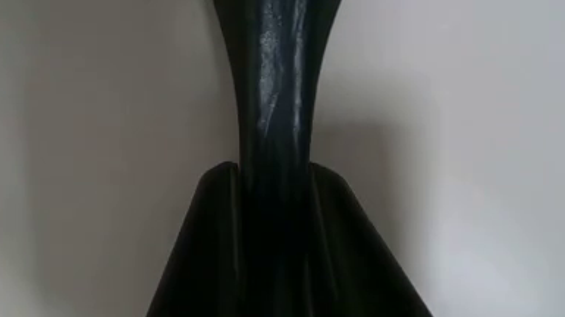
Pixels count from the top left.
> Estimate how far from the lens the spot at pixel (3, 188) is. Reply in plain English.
Its depth is about 0.128 m.
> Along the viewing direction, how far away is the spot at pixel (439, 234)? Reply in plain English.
Roughly 0.146 m.
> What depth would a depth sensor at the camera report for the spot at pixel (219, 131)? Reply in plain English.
Roughly 0.131 m.
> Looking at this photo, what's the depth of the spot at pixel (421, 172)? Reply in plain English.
0.142 m from the camera.
